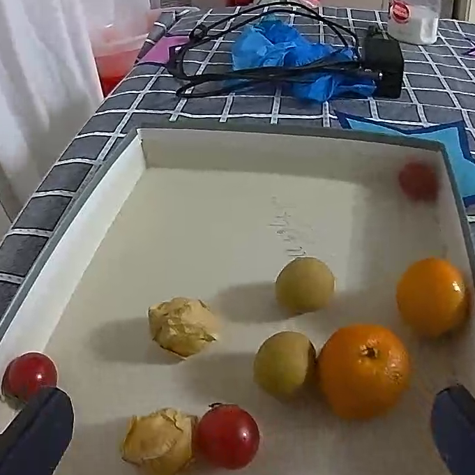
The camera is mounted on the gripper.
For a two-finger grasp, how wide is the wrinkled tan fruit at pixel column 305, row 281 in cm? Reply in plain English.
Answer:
2.6 centimetres
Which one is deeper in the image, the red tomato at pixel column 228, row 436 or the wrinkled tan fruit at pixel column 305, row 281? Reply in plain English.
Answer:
My answer is the wrinkled tan fruit.
